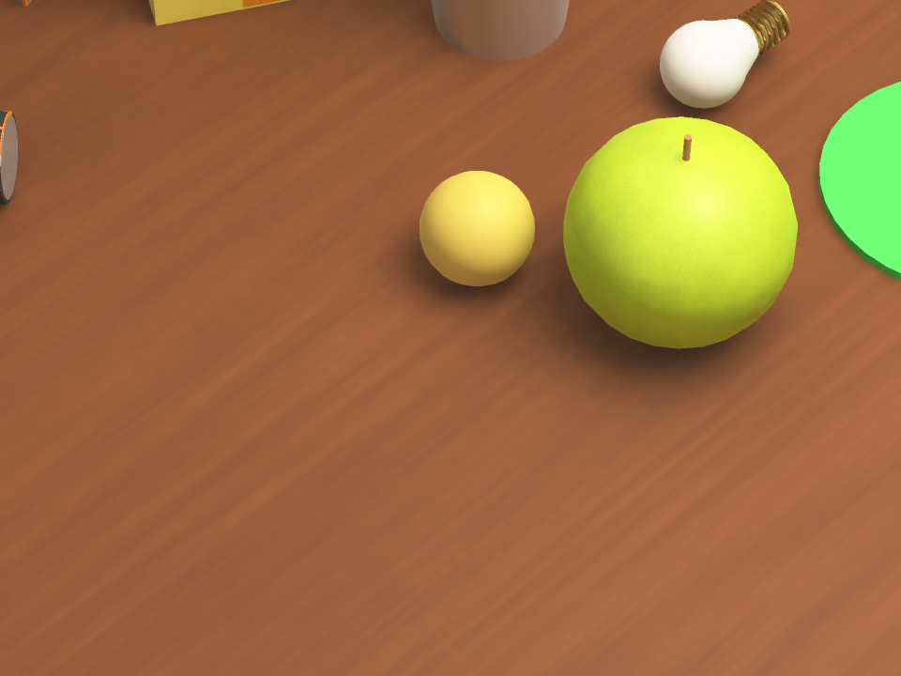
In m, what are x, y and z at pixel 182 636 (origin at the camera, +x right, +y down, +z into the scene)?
(-0.085, 0.094, 0.942)

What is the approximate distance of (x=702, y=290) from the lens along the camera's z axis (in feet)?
3.183

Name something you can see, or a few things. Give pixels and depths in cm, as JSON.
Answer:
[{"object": "ball", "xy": [477, 228], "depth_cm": 100.6}]

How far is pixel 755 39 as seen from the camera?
3.555 ft

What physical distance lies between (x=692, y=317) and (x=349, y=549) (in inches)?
5.32

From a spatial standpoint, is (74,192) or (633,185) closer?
(633,185)

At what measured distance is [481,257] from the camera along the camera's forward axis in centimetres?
100.9

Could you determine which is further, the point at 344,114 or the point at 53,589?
the point at 344,114

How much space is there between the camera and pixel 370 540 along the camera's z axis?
3.170 feet

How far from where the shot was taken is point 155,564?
3.150 ft

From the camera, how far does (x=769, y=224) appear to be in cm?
97.5

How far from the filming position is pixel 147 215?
1.057 metres

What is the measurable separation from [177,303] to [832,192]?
0.235m

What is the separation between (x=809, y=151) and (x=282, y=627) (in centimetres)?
27.6

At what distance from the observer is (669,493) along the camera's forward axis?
0.978 m

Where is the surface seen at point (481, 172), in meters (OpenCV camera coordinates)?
(0.010, -0.057, 1.021)

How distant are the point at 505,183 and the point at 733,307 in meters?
0.094
